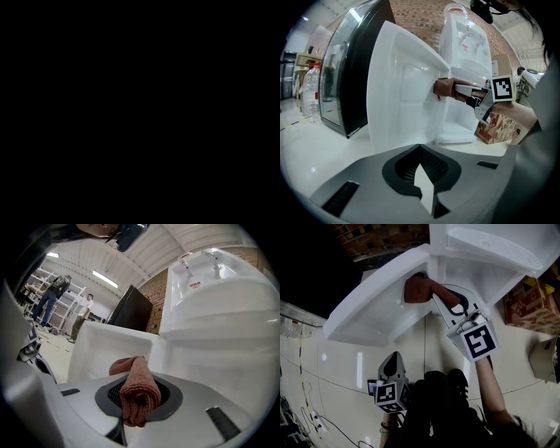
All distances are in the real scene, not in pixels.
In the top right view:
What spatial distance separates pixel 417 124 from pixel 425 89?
0.440ft

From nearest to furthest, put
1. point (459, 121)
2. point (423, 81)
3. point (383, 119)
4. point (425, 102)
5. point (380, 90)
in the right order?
point (380, 90) < point (383, 119) < point (423, 81) < point (425, 102) < point (459, 121)

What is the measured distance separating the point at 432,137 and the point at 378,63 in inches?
13.54

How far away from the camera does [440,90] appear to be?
243 millimetres

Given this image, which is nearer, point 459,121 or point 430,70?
point 430,70

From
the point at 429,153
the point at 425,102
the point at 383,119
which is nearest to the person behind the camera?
the point at 429,153

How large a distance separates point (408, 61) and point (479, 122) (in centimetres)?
64.8

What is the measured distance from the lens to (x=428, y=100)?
0.254 metres

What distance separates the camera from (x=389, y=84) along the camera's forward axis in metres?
0.124

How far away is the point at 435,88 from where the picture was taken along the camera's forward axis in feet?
0.818

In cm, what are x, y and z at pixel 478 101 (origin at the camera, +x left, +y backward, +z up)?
(-18.2, -16.6, 3.3)

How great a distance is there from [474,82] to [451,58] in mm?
197

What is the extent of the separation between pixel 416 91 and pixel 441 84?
0.338ft

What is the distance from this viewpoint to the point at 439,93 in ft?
0.825

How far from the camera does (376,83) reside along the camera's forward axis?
0.298ft

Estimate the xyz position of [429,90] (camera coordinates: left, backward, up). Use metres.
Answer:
(-0.033, -0.241, 0.083)

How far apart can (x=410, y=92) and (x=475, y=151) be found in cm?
47.6

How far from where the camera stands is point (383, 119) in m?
0.122

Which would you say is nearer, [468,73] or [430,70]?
[430,70]

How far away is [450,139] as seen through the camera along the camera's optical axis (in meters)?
0.331

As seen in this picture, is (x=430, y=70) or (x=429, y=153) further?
(x=430, y=70)

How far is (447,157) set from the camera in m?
0.062

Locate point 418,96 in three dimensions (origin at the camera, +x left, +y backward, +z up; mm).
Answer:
(7, -213, 50)
